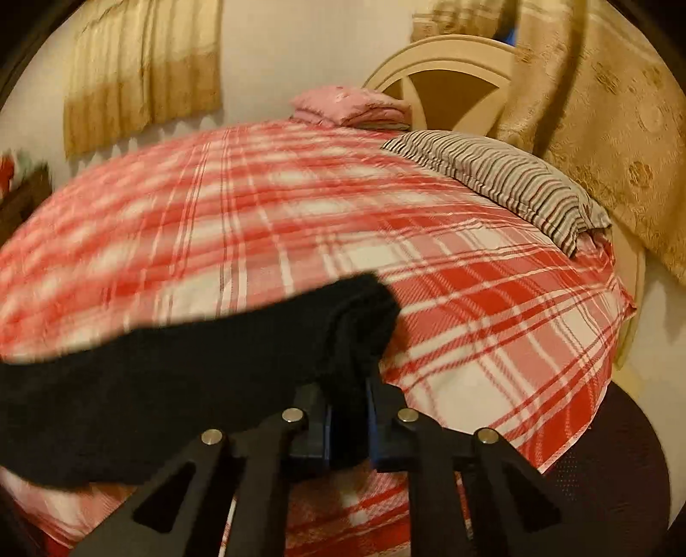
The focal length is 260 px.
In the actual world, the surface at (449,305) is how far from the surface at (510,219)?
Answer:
~329 mm
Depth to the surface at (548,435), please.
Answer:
~119 mm
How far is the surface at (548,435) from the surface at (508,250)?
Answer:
~248 mm
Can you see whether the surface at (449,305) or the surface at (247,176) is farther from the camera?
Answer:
the surface at (247,176)
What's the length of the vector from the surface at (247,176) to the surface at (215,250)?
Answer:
~280 mm
